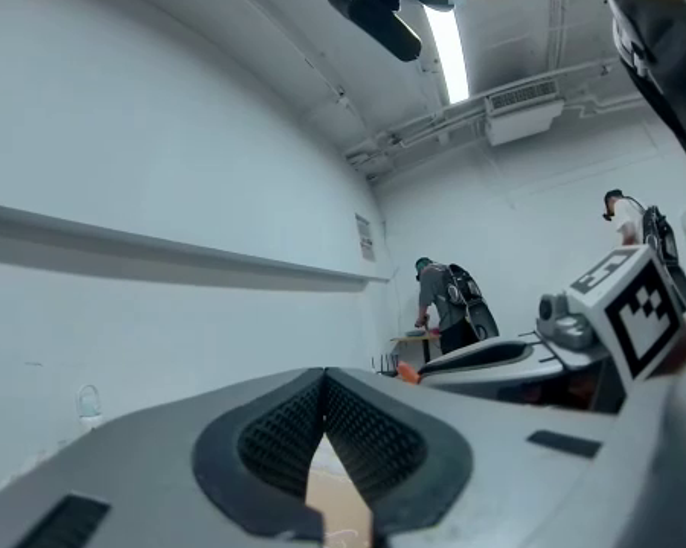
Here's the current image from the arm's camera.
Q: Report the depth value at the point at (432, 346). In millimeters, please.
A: 2502 mm
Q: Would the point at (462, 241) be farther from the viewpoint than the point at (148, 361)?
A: yes
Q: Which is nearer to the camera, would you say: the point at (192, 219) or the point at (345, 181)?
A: the point at (192, 219)
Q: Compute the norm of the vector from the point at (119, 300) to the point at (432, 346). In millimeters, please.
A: 2711 mm
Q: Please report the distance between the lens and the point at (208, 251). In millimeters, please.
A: 980 mm
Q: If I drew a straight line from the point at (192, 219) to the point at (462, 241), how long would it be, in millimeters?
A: 2724 mm
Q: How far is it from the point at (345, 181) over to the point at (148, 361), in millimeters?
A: 2346 mm
